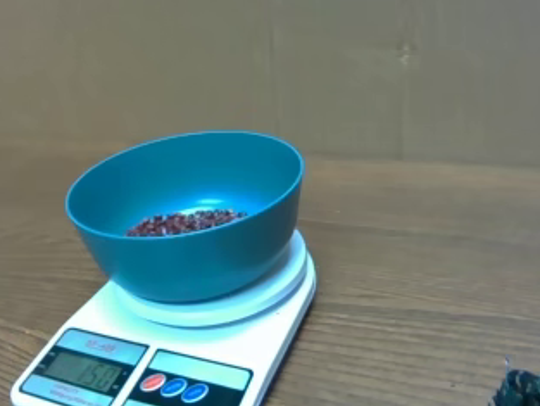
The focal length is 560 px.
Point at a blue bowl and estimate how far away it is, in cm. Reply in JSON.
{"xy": [192, 171], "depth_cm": 47.2}
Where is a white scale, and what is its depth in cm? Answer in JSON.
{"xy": [150, 374], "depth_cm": 34.2}
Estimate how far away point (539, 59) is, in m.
0.526
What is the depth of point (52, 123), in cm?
85.6
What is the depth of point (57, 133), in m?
0.861
